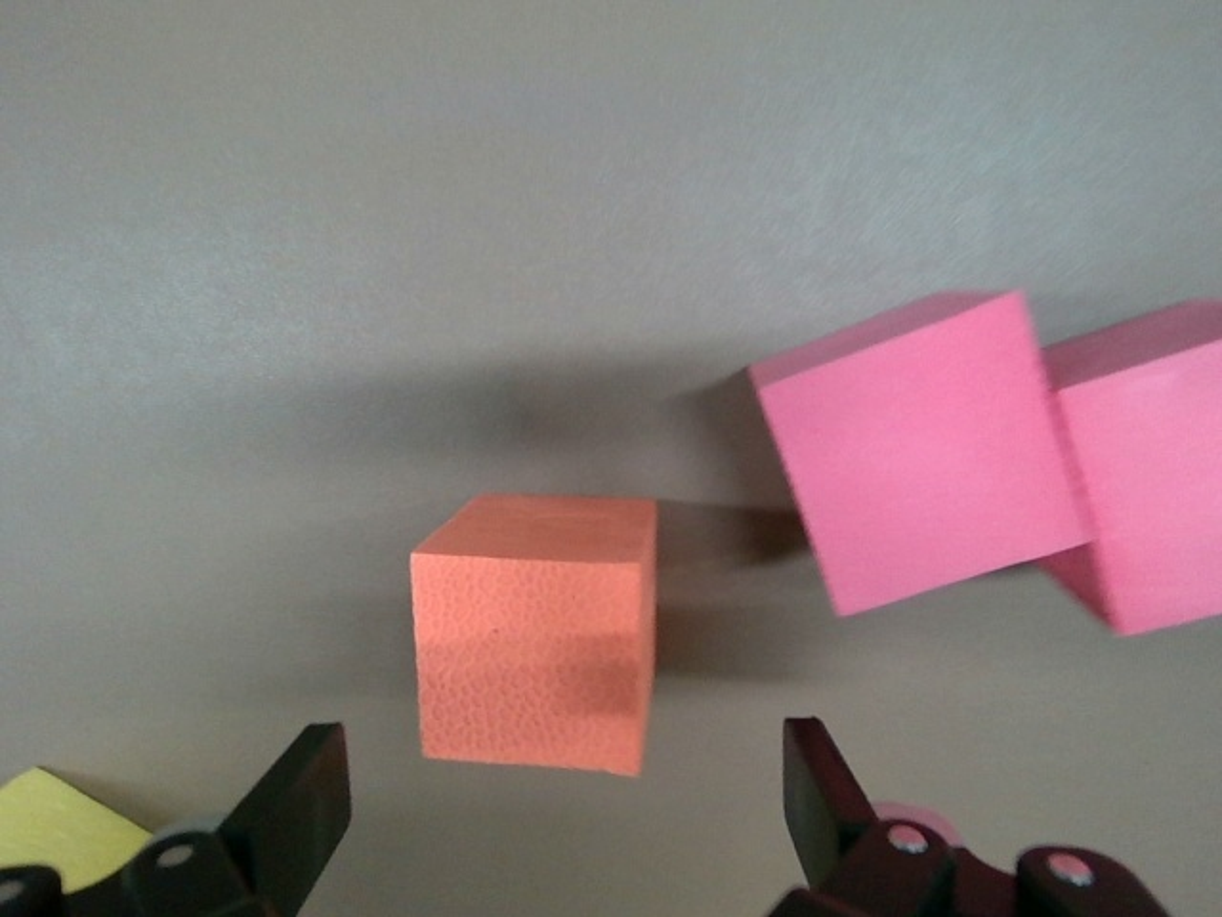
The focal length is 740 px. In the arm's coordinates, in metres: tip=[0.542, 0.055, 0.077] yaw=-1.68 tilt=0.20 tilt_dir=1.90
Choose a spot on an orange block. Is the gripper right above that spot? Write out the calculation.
Orange block: pixel (531, 587)
Going straight down, the gripper lands at: (585, 688)
Offset right in the image ≈ -0.013 m
Offset up in the image ≈ 0.026 m
Image right, in the arm's axes = (cos(yaw), sin(yaw)) = (cos(-1.68), sin(-1.68)) = (-0.109, -0.994)
Image up, in the arm's axes = (-sin(yaw), cos(yaw)) = (0.994, -0.109)
Move = offset right × image right + offset up × image up = -0.013 × (-0.109, -0.994) + 0.026 × (0.994, -0.109) = (0.027, 0.010) m
Target = tip + move = (0.542, 0.055) + (0.027, 0.010) = (0.569, 0.065) m
Length of the move = √(0.027² + 0.010²) = 0.029 m
Lined up (within 0.02 m)? 0.029 ≥ 0.02, so no
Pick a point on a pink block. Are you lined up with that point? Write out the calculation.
Pink block: pixel (913, 428)
Going straight down, the gripper lands at: (585, 688)
Offset right in the image ≈ 0.072 m
Offset up in the image ≈ 0.065 m
Image right, in the arm's axes = (cos(yaw), sin(yaw)) = (cos(-1.68), sin(-1.68)) = (-0.109, -0.994)
Image up, in the arm's axes = (-sin(yaw), cos(yaw)) = (0.994, -0.109)
Move = offset right × image right + offset up × image up = 0.072 × (-0.109, -0.994) + 0.065 × (0.994, -0.109) = (0.057, -0.079) m
Target = tip + move = (0.542, 0.055) + (0.057, -0.079) = (0.599, -0.024) m
Length of the move = √(0.057² + (-0.079)²) = 0.097 m
Lined up (within 0.02 m)? 0.097 ≥ 0.02, so no
